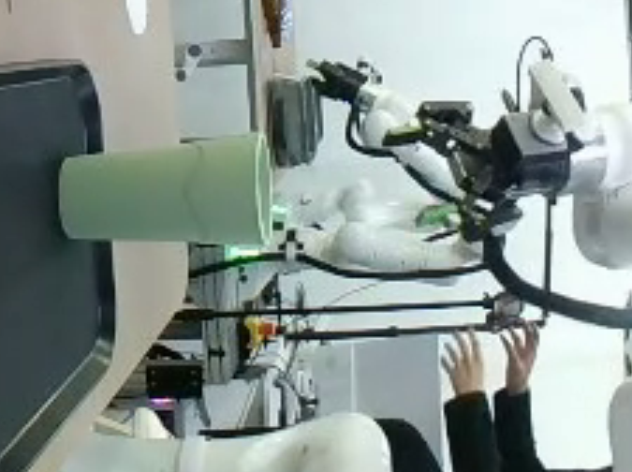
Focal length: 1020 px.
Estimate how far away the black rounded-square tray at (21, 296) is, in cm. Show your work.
Physical size ≈ 26.5 cm
Edges: (5, 68), (35, 458)
Size in the image = √((35 − 5)² + (458 − 68)²) = 391 px
Distance from the camera = focal length × physical size ÷ size in the image = 1020 × 26.5 ÷ 391 = 69.1 cm
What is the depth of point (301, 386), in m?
2.873
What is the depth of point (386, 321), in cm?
278.3
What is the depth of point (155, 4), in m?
1.180
